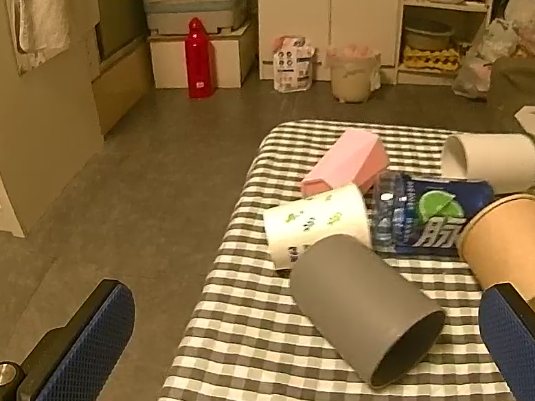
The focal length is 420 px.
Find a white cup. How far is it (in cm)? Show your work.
Position in the image: (295, 226)
Edge pixels: (268, 240), (367, 213)
Size in the image = sqrt((367 - 268)^2 + (240 - 213)^2) = 103 px
Physical size: about 8.2 cm
Depth = focal length * physical size / size in the image = 420 * 8.2 / 103 = 33.4 cm
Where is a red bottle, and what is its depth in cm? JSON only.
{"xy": [196, 47], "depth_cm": 187.4}
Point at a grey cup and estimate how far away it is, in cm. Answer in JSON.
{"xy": [380, 319], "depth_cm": 24.5}
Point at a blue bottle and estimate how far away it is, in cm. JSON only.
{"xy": [422, 217], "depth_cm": 35.2}
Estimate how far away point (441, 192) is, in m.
0.36
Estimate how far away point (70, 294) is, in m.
0.94
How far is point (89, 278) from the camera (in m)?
1.00
